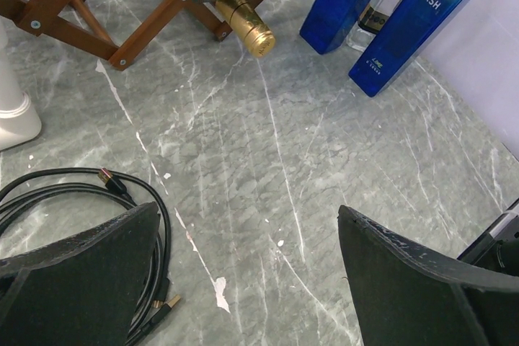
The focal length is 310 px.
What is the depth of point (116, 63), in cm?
36.4
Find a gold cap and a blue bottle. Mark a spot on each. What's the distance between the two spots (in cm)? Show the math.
Gold cap: pixel (253, 32), depth: about 28.7 cm
Blue bottle: pixel (419, 14), depth: about 41.1 cm
Offset in the image plane: about 23.3 cm
Depth offset = 41.1 - 28.7 = 12.4 cm
Straight-line distance = sqrt(offset in the image plane^2 + depth offset^2) = sqrt(23.3^2 + 12.4^2) = 26.4 cm
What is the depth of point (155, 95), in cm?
37.8
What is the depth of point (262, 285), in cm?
31.2
